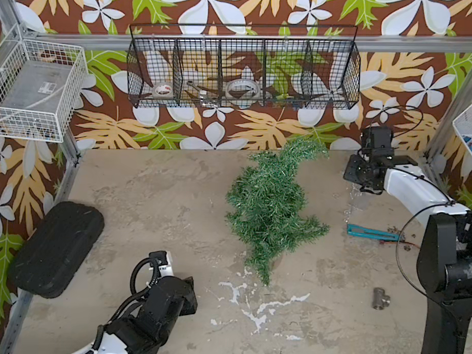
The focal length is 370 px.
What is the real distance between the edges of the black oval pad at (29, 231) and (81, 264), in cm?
16.4
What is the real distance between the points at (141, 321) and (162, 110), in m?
0.684
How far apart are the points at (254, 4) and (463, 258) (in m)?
0.700
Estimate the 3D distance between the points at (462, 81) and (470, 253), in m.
0.693
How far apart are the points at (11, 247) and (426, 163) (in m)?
1.253
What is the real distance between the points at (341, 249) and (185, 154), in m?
0.576
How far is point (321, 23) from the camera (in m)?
0.932
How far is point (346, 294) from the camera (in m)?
0.935
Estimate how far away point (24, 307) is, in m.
0.952
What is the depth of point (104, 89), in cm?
108.4
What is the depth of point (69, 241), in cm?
94.9
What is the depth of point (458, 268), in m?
0.574
